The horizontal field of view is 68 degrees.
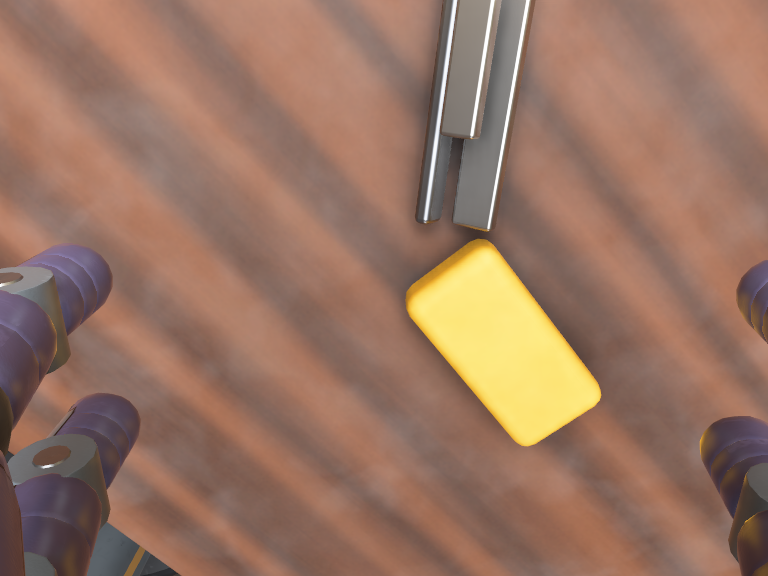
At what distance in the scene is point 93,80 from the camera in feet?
0.830

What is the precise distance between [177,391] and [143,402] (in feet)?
0.066

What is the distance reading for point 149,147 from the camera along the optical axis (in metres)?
0.262

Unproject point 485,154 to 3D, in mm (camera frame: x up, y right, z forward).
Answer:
(58, 44, 250)

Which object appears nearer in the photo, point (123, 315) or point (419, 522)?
point (123, 315)

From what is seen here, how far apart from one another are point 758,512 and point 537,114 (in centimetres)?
18.4

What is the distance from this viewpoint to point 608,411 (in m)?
0.305

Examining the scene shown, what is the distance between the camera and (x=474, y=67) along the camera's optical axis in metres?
0.222

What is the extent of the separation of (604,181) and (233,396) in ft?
0.702

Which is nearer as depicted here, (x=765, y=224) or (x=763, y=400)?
(x=765, y=224)

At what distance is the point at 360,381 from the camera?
30.0cm

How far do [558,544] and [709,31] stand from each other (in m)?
0.276

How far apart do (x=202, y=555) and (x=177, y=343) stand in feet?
0.447

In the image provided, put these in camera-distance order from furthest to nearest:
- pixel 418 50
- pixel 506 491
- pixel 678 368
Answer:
1. pixel 506 491
2. pixel 678 368
3. pixel 418 50

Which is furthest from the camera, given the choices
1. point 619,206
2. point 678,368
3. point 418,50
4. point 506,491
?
point 506,491

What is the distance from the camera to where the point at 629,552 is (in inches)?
13.20

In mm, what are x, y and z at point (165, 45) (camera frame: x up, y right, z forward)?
(105, -94, 248)

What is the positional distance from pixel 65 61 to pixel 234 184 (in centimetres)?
8.8

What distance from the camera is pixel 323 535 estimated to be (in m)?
0.333

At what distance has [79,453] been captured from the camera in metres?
0.136

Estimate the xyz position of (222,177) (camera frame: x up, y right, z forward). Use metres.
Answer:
(0.051, -0.075, 0.266)

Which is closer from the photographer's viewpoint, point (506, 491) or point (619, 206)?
point (619, 206)

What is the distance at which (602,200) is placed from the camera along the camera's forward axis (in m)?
0.269
